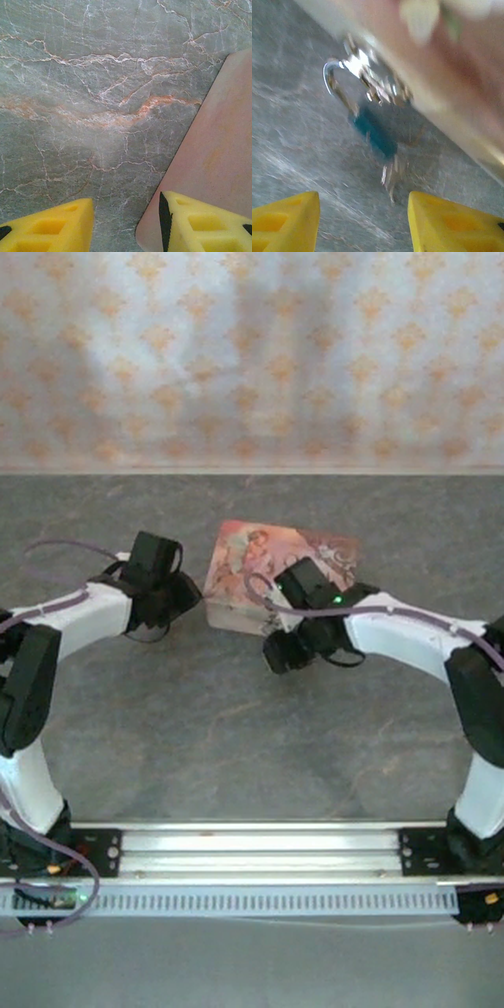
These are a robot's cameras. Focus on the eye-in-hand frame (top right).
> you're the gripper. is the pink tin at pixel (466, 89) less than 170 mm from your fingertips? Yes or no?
yes
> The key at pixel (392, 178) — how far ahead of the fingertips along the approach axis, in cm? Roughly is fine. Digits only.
3
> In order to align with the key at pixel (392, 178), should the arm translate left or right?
right
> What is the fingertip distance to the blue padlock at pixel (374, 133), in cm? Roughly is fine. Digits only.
5
